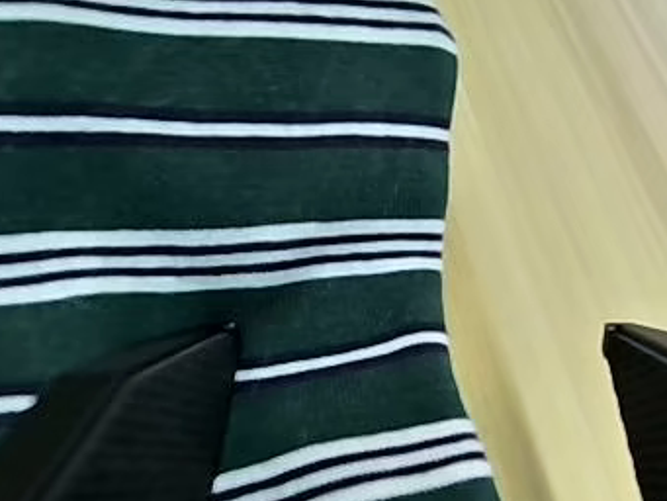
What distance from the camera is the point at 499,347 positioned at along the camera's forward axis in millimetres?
131

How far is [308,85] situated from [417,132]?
0.094 ft

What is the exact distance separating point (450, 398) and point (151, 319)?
0.181 ft

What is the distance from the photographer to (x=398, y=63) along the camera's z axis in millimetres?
155

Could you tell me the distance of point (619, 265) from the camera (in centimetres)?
18.8

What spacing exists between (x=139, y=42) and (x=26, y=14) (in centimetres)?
1.9

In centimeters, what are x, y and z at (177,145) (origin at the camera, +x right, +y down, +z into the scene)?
(-2.8, -1.9, 11.6)

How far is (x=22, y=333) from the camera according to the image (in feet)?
0.312

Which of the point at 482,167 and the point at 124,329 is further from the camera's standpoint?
the point at 482,167

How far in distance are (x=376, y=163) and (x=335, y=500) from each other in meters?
0.072

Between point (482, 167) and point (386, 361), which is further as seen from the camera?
point (482, 167)

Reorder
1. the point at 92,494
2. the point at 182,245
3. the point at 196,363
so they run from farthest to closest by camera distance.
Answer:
the point at 182,245, the point at 196,363, the point at 92,494

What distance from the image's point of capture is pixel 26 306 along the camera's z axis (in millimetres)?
98

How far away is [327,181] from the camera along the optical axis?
0.125 m

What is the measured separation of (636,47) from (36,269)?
0.321 meters

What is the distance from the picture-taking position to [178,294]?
0.344 feet

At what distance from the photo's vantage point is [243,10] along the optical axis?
14.0cm

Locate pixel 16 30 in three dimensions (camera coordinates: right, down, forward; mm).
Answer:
(-55, -38, 117)

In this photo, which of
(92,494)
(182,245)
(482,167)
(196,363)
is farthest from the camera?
(482,167)

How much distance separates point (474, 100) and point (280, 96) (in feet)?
0.249

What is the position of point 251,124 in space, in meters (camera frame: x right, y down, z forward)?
(-0.016, -0.025, 0.124)

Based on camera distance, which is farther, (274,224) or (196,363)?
(274,224)

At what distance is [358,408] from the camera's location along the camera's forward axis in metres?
0.102
